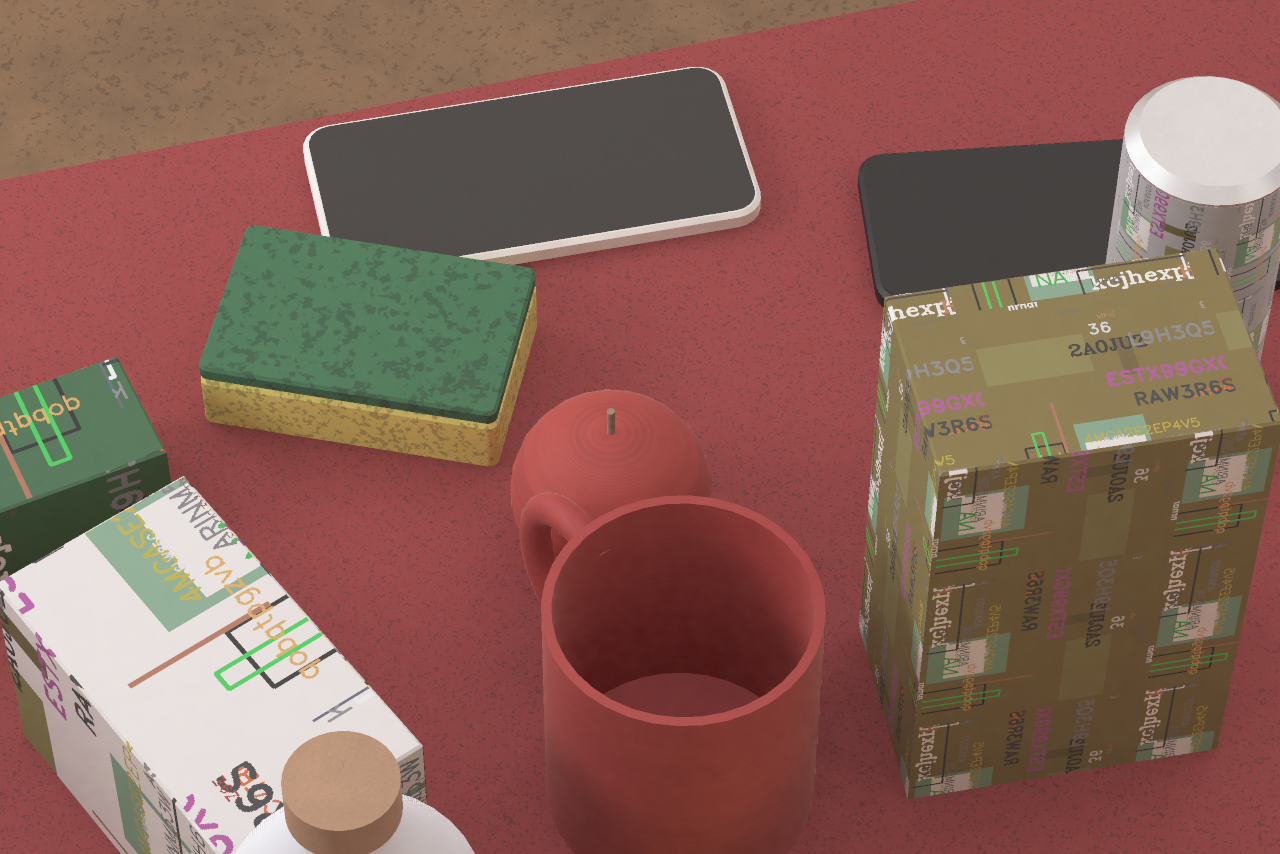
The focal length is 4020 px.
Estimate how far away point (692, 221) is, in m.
1.355
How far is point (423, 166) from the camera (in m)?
1.369
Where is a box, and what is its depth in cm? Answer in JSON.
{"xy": [1062, 519], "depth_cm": 112.0}
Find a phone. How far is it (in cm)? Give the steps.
Pixel: (540, 170)
Endpoints: (316, 211), (744, 143)
Size in pixels = √((744 - 316)² + (211 - 143)²) = 433 px
True size ≈ 14.8 cm
Distance from the camera = focal length × true size / size in pixels = 4020 × 14.8 / 433 = 137.4 cm
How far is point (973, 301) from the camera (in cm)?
113.1
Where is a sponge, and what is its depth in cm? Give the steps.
Pixel: (370, 345)
Endpoints: (214, 319), (524, 369)
Size in pixels = √((524 - 214)² + (369 - 319)²) = 314 px
True size ≈ 10.1 cm
Distance from the camera = focal length × true size / size in pixels = 4020 × 10.1 / 314 = 129.3 cm
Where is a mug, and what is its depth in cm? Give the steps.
Pixel: (676, 649)
Endpoints: (543, 673), (821, 673)
Size in pixels = 821 - 543 = 278 px
True size ≈ 8.0 cm
Distance from the camera = focal length × true size / size in pixels = 4020 × 8.0 / 278 = 115.7 cm
